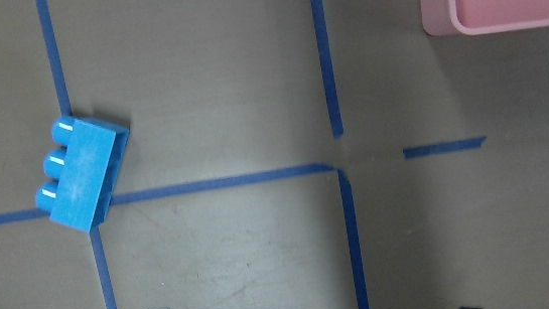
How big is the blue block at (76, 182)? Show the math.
True span ≈ 9.6 cm
Opposite edges: (65, 224), (94, 119)
Apparent span = √((94 - 65)² + (224 - 119)²) = 109 px
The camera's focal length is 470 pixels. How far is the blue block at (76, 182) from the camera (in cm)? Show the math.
Depth = focal length × true span / apparent span = 470 × 9.6 / 109 = 41.4 cm
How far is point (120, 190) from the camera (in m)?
0.435
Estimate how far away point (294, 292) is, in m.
0.443
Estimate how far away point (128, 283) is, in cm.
44.8
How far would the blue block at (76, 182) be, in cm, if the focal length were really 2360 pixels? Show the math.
Depth = focal length × true span / apparent span = 2360 × 9.6 / 109 = 207.9 cm
